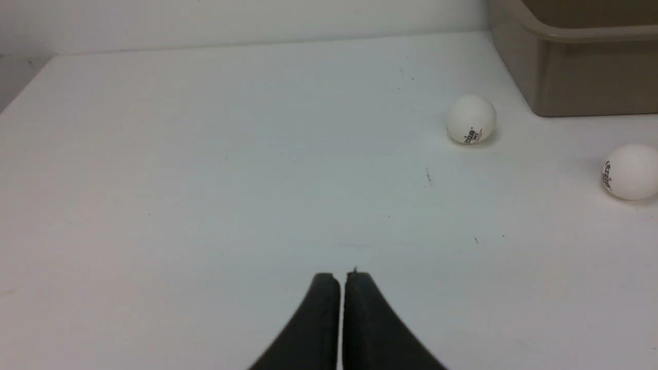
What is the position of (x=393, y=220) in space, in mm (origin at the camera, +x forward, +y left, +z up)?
(330, -46, -26)

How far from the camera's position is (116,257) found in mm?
315

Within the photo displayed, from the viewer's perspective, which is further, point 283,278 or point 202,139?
point 202,139

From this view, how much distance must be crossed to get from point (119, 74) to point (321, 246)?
339 mm

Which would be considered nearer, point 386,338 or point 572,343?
point 386,338

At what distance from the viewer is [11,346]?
10.49 inches

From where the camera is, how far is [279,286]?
11.49 inches

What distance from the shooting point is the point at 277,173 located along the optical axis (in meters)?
0.374

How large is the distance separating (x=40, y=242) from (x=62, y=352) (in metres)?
0.098

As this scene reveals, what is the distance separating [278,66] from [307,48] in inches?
1.93

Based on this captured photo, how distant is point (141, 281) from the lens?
29.8cm

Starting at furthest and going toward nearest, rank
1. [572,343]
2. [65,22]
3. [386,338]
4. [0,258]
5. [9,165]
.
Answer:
[65,22]
[9,165]
[0,258]
[572,343]
[386,338]

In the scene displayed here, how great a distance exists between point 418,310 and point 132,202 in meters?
0.226

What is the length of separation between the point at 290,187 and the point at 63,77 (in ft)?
1.053

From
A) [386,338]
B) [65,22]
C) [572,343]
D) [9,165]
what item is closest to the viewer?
[386,338]

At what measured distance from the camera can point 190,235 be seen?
1.074ft

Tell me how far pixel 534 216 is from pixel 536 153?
75 millimetres

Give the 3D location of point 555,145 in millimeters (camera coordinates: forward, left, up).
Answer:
(386, -187, 32)

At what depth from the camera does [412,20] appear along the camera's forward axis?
546 millimetres

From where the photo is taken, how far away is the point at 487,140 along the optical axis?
0.396 m

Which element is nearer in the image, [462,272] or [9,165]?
[462,272]

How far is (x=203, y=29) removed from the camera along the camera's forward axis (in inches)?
21.36

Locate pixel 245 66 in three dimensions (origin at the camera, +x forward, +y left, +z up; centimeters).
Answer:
(51.3, 9.1, 12.9)
